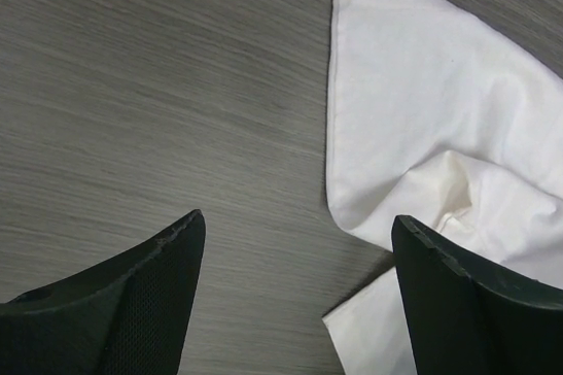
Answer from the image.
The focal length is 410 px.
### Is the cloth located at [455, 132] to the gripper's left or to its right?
Right

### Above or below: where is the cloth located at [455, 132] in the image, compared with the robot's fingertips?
Above

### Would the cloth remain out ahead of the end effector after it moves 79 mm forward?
Yes

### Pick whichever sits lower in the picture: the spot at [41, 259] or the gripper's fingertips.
The spot at [41, 259]

